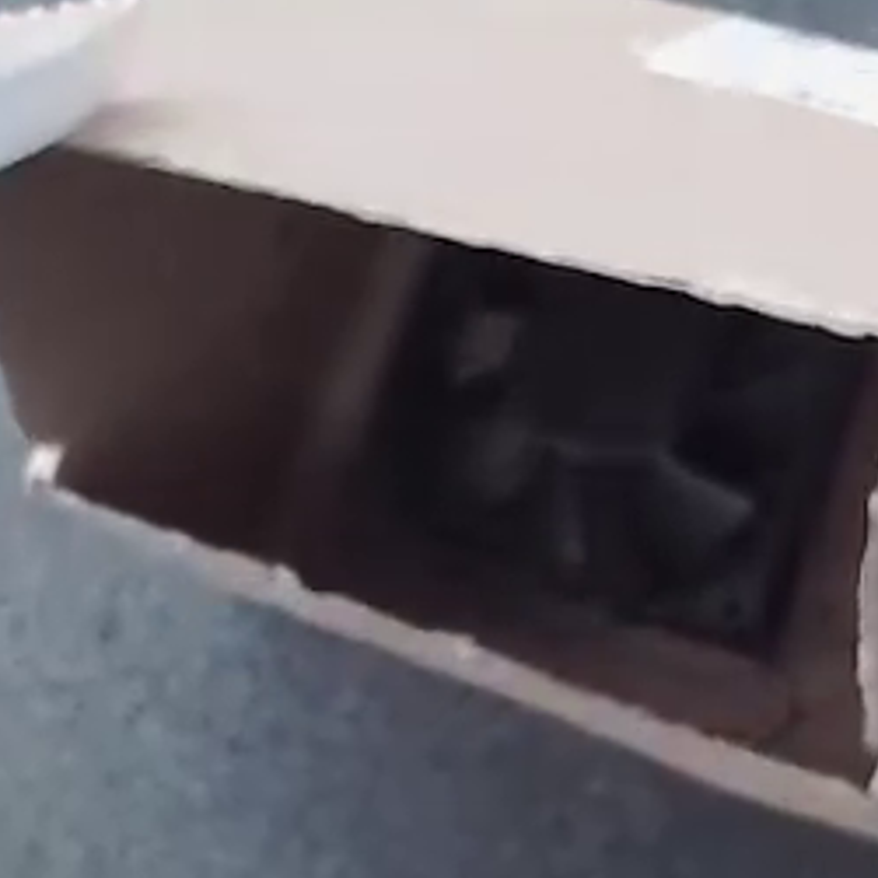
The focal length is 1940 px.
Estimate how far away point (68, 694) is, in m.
0.442
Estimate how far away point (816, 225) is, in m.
0.260
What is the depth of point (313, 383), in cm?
43.1
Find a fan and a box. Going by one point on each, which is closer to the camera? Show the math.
Fan: pixel (627, 439), depth: about 37.3 cm
Box: pixel (341, 106), depth: about 29.5 cm
Compare the depths: 29.5 < 37.3
Closer to the camera: box
